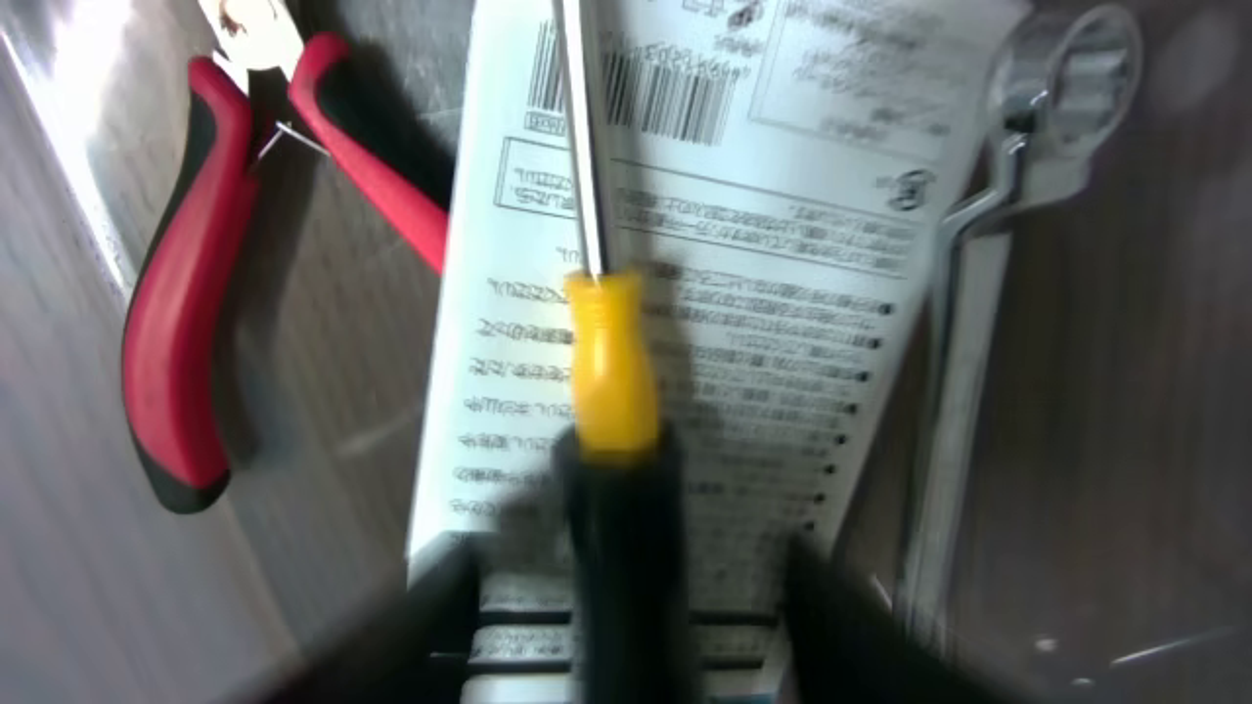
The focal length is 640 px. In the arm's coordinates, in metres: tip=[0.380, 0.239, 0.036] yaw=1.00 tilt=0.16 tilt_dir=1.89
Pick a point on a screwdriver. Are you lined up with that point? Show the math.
Screwdriver: pixel (615, 456)
Where the gripper would land: (619, 582)
Error right in the image ≈ -0.001 m
Error up in the image ≈ 0.022 m
Image right, in the arm's axes = (cos(yaw), sin(yaw)) = (cos(1.00), sin(1.00)) = (0.540, 0.841)
Image up, in the arm's axes = (-sin(yaw), cos(yaw)) = (-0.841, 0.540)
Move = error right · image right + error up · image up = -0.001 · (0.540, 0.841) + 0.022 · (-0.841, 0.540) = (-0.019, 0.011) m
Target = tip + move = (0.380, 0.239) + (-0.019, 0.011) = (0.361, 0.250) m
Length of the move = √((-0.019)² + 0.011²) = 0.022 m
Lined up (within 0.02 m)? 0.022 ≥ 0.02, so no
